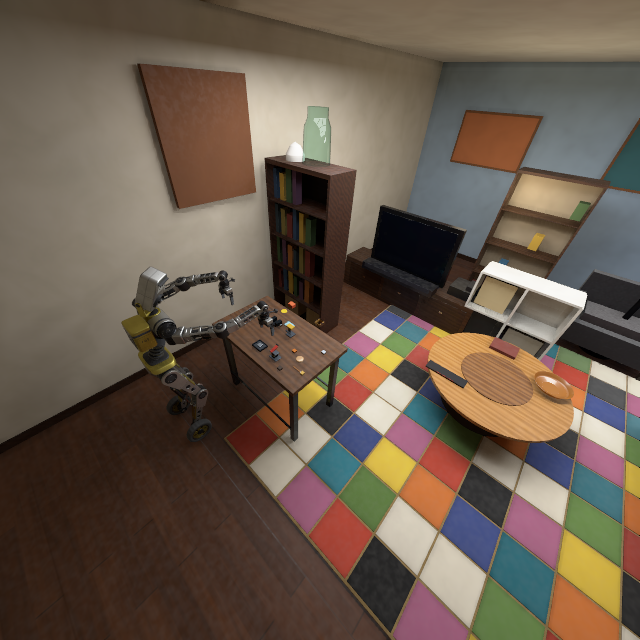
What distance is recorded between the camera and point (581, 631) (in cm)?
160.4

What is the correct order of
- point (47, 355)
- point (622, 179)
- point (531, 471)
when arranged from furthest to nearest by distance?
1. point (622, 179)
2. point (531, 471)
3. point (47, 355)

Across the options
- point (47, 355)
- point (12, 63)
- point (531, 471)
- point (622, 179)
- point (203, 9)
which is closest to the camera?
point (12, 63)

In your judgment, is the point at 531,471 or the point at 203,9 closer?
the point at 203,9

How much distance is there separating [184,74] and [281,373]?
7.257 ft

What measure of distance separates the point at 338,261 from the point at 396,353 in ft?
4.248

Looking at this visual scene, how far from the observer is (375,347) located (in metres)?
3.312

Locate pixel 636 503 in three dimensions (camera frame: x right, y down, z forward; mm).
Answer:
(2478, 1437, 2141)

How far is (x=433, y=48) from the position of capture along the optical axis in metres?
3.096

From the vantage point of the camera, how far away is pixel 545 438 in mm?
2079

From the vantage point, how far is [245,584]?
1.705 metres

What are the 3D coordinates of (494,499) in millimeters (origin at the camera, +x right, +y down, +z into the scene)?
(1348, 1387, 2113)

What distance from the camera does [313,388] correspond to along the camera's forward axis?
2814mm

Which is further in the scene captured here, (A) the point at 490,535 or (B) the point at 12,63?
(A) the point at 490,535

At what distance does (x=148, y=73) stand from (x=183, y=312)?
190.1cm

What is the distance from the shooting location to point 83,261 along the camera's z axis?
2.038 metres

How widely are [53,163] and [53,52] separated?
0.568 meters

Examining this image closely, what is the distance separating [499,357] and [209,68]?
3.508 metres

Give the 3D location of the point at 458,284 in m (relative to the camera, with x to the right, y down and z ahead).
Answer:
(1.737, -0.445, 3.430)

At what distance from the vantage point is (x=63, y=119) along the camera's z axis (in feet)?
5.396

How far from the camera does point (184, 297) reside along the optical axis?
279.6 centimetres

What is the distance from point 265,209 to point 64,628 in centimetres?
341.5
